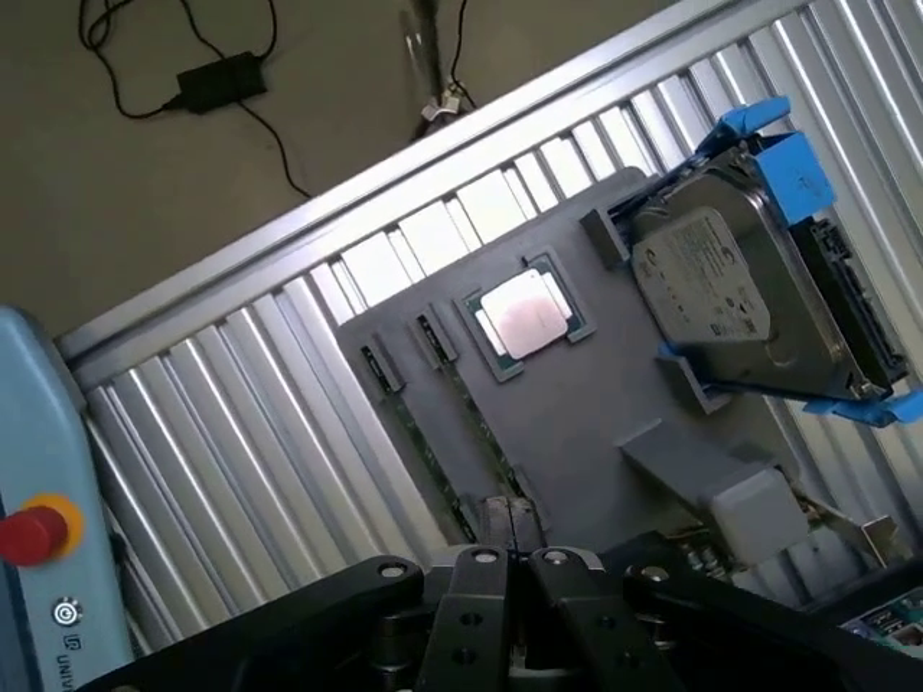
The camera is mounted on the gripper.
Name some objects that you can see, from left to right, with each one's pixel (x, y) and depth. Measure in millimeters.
1. black power adapter: [232, 80], 1182 mm
2. gray plastic block: [604, 235], 305 mm
3. gray plastic block: [684, 463], 263 mm
4. gray plastic block: [687, 387], 306 mm
5. gray plastic block: [759, 516], 201 mm

